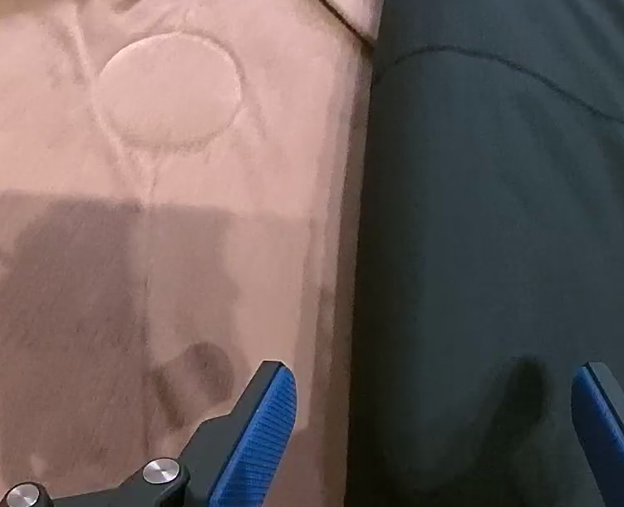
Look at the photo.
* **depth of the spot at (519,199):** 15 cm
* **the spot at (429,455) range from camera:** 12 cm
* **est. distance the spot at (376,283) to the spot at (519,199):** 5 cm
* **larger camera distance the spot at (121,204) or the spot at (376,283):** the spot at (121,204)
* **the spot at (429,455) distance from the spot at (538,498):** 3 cm
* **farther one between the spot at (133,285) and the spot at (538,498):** the spot at (133,285)
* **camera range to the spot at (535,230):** 14 cm
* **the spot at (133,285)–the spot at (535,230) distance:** 13 cm
